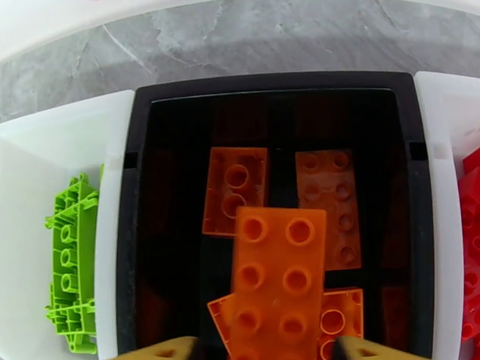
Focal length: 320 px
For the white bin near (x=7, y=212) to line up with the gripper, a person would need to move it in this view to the right.
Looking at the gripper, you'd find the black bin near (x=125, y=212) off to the left in this shot.
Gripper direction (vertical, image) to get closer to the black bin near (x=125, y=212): up.
